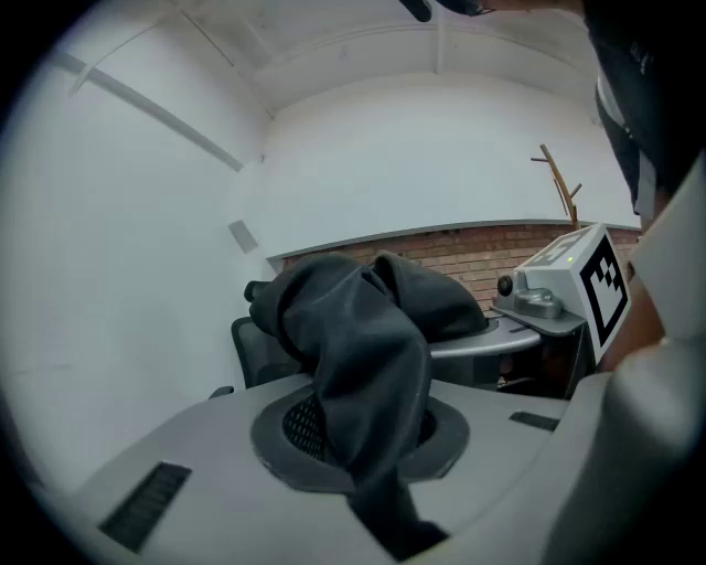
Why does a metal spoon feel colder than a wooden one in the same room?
Metal conducts heat away from your hand faster than wood does.
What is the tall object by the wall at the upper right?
It looks like a wooden coat rack with short angled branches.
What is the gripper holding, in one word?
Nothing
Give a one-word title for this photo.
Workshop
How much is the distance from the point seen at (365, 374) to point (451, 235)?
About 1083mm, straight-line.
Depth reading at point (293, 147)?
Depth: 1099mm.
